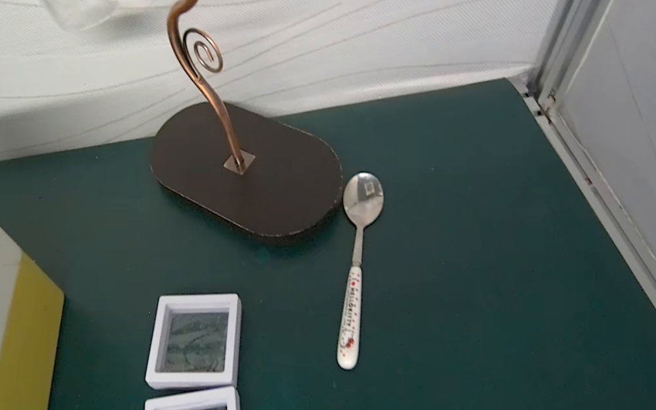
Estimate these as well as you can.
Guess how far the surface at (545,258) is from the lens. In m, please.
about 0.43 meters
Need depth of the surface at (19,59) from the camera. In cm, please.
about 42 centimeters
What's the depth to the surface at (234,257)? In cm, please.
about 41 centimeters
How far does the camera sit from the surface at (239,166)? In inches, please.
about 17 inches
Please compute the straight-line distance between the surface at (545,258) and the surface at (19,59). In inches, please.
about 21 inches
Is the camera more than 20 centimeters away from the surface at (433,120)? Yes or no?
yes
